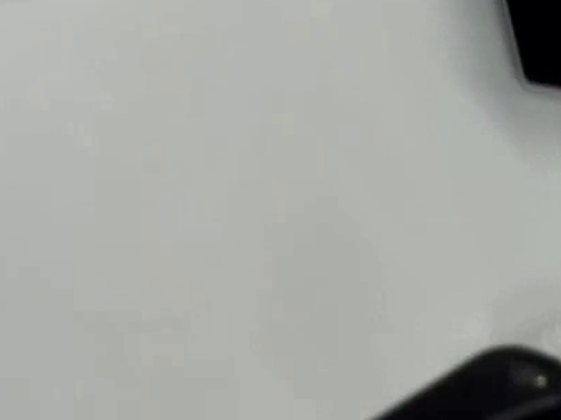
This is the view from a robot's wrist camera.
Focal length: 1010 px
1. Estimate the distance between the camera and the spot at (321, 382). Report lengths in cm.
Approx. 33.0 cm.
2. Report the depth value at the spot at (514, 292). Report lengths in cm.
Approx. 38.7 cm.
3. Estimate depth: the spot at (348, 361). Report lengths in cm.
Approx. 33.7 cm.
4. Is the gap between the camera and the spot at (8, 112) smaller than 19 cm? Write 1 for yes and 0 for no.
0
5. Estimate the true distance between the spot at (514, 292) and the spot at (450, 417). Report lengths in cm.
Approx. 28.5 cm.
6. Which object lies further away from the lens, the spot at (47, 278) or the spot at (450, 417)?
The spot at (47, 278).
7. If you measured straight from the spot at (348, 361) to the spot at (321, 382) with a ruler, what would you get (cm)?
Approx. 1.3 cm.
